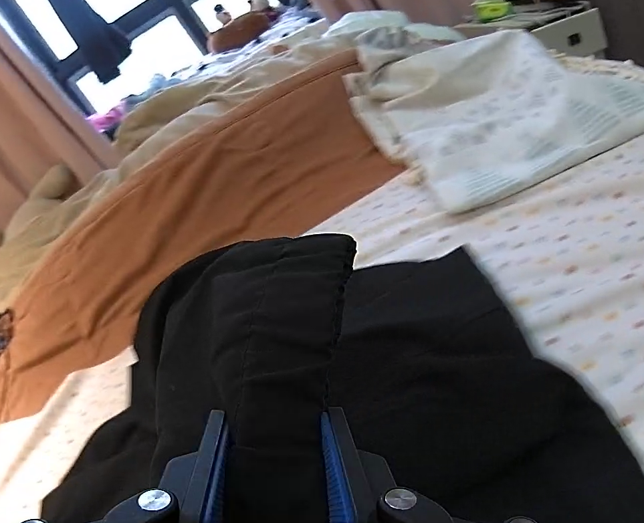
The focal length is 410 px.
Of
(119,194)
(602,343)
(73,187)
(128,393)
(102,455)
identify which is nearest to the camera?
(602,343)

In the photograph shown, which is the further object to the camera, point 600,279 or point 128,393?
point 128,393

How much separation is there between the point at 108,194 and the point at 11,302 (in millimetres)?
304

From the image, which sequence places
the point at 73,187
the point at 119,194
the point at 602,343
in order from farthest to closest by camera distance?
the point at 73,187 → the point at 119,194 → the point at 602,343

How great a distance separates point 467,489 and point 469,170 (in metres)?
0.339

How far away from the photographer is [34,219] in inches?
43.12

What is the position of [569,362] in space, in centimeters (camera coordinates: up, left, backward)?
(-6.0, -16.8, -23.4)

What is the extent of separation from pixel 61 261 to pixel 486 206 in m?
0.658

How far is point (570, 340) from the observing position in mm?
246

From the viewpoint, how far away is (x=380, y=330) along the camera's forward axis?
0.974ft

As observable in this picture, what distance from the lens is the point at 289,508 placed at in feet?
0.313

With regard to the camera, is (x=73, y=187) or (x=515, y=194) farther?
(x=73, y=187)

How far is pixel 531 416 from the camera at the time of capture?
20.5cm

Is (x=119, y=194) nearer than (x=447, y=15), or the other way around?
(x=119, y=194)

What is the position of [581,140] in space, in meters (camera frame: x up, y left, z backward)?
(0.141, -0.287, -0.374)

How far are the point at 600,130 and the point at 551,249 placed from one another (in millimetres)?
186

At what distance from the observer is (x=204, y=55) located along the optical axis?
2.004 meters

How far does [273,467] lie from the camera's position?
10.1cm

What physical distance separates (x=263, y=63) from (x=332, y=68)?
0.166 m

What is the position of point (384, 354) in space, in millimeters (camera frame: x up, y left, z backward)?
(-65, -45, -285)

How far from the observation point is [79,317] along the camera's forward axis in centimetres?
57.1

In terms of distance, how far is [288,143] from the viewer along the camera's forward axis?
647mm

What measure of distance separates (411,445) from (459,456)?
0.032m
